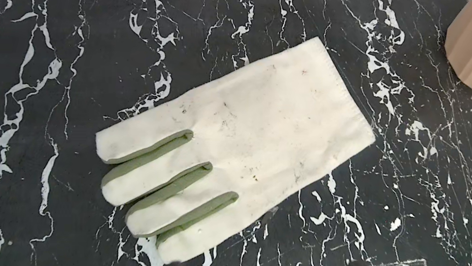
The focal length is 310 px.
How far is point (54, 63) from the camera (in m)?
0.309
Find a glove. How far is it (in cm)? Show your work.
Pixel: (219, 152)
Edges: (130, 201), (352, 100)
Span in the image = √((352 − 130)² + (201 − 100)²) = 244 px
True span ≈ 24.1 cm
Distance = focal length × true span ÷ span in the image = 310 × 24.1 ÷ 244 = 30.6 cm
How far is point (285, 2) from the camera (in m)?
0.378
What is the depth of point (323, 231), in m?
0.303
